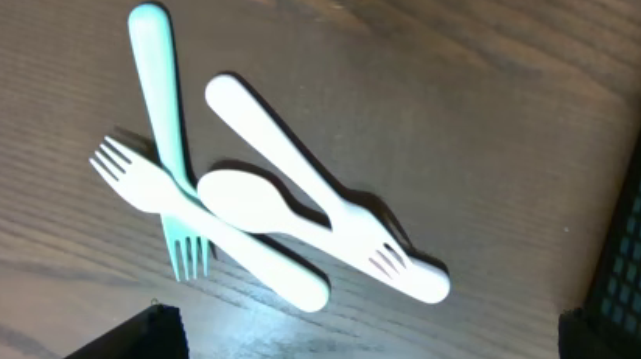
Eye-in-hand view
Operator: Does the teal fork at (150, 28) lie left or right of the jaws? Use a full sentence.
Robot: With the gripper as reference, the teal fork at (150, 28) sits to the left.
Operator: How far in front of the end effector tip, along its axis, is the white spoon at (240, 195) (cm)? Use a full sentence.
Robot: Counting only the direction the gripper points, the white spoon at (240, 195) is ahead of the jaw tips by 18.2cm.
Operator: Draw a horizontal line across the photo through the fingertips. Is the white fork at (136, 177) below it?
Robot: No.
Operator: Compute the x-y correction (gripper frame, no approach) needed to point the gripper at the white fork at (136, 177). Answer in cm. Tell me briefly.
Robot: Shift 13.0cm left and 6.5cm down.
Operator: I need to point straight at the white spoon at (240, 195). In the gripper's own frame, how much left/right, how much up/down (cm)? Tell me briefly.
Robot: The gripper should go 7.3cm left and 7.8cm down.
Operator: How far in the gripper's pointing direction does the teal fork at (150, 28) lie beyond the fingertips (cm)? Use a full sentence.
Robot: The remaining forward travel before the fingers are even with the teal fork at (150, 28) is 21.9cm.
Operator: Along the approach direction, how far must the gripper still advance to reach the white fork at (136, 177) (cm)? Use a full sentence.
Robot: Along the tool axis, the white fork at (136, 177) sits beyond the tool tip by 17.9cm.
